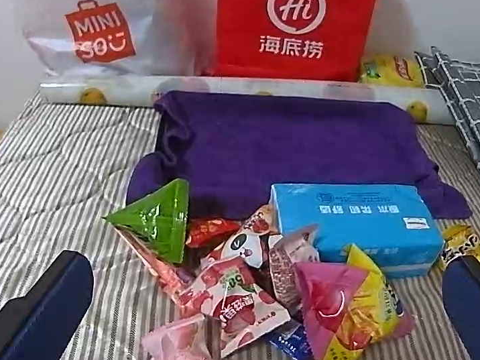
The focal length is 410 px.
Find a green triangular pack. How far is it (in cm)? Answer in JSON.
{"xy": [157, 218], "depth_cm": 36.3}
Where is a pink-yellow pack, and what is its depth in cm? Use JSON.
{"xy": [347, 312], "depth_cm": 30.3}
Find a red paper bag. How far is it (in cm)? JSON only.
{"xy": [297, 0], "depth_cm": 56.6}
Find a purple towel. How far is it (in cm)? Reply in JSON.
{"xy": [286, 143], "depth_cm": 55.5}
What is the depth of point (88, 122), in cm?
54.9
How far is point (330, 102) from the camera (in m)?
0.60
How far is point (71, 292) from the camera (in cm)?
9.1
